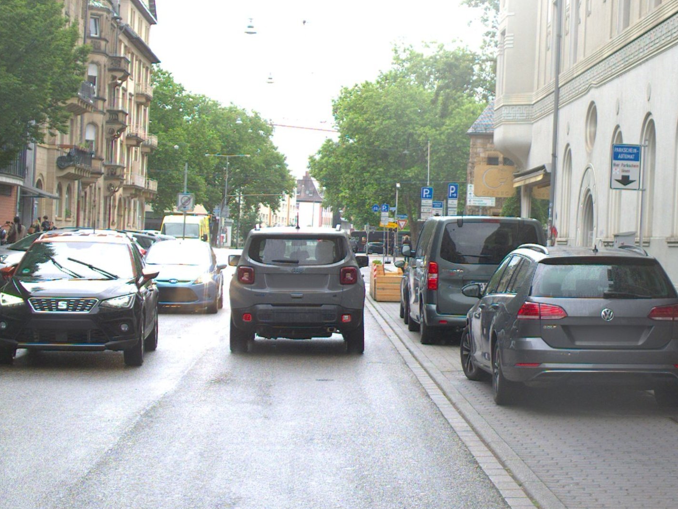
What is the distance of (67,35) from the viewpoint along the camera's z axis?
43.2 meters

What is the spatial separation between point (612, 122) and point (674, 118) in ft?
19.8

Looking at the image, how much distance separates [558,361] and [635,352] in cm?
67

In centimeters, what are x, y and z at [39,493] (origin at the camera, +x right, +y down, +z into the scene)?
(-176, 139, 961)

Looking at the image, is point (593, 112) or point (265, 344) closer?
point (265, 344)

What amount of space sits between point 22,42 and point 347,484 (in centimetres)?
2991

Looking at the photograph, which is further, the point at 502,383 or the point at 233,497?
the point at 502,383

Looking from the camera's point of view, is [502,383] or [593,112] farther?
[593,112]

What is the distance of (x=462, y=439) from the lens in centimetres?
1275

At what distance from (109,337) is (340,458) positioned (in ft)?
25.4

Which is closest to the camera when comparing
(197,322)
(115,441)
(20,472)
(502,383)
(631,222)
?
(20,472)

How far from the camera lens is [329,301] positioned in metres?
20.8

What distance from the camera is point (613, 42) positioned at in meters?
33.4

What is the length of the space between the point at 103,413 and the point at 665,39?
16.6 metres

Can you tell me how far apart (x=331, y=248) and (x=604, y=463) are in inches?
381

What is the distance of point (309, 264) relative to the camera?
68.3 ft

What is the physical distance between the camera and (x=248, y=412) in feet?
47.1

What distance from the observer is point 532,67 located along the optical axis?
1715 inches

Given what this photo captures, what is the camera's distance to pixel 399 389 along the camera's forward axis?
54.6ft

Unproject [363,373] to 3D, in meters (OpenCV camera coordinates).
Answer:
(0.28, 1.34, 18.61)

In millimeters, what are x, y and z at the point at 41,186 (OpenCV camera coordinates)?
(-14340, -3237, 79239)

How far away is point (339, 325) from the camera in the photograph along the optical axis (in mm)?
20739

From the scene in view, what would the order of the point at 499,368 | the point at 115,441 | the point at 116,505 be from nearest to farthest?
the point at 116,505, the point at 115,441, the point at 499,368
